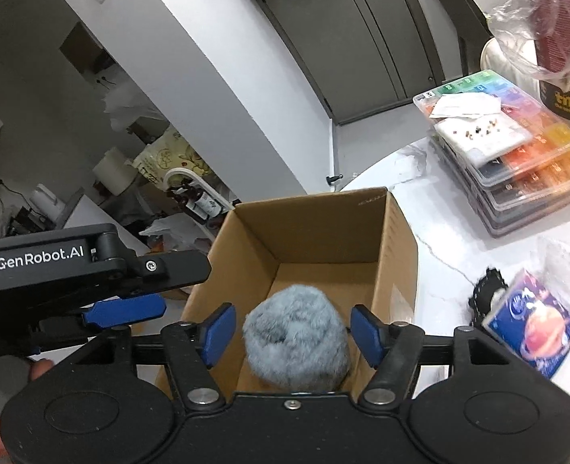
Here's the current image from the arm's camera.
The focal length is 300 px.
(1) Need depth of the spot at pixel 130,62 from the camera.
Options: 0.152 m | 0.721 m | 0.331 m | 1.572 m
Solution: 0.721 m
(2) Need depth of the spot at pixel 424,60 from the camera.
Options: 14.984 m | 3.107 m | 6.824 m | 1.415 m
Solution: 1.415 m
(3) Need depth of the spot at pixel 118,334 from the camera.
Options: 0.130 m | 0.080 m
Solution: 0.080 m
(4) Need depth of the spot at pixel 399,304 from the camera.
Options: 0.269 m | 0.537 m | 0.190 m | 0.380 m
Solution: 0.190 m
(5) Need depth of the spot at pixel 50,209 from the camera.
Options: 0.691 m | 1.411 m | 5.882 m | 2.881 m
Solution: 1.411 m
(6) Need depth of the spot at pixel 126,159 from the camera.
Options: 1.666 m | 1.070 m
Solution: 1.666 m
